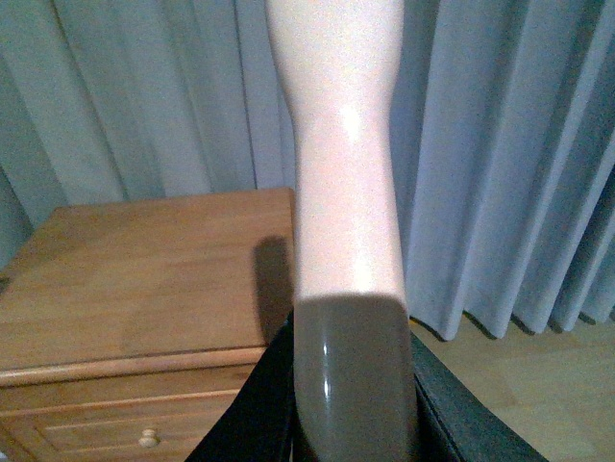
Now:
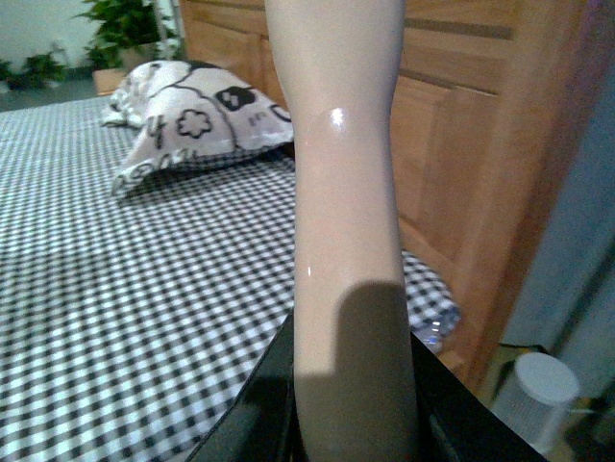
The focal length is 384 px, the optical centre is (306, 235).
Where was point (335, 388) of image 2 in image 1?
moved
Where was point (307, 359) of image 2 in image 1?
moved
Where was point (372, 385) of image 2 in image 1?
on the gripper
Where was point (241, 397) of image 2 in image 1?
on the gripper
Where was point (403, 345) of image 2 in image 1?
on the gripper
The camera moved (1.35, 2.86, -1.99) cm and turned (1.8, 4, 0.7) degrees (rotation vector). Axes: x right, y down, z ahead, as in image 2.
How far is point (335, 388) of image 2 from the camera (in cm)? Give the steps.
Same point in image 1: it moved, so can't triangulate
Estimated depth ≈ 6.7 cm
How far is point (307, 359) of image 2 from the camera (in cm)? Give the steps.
Same point in image 1: it moved, so can't triangulate
Estimated depth ≈ 7.1 cm
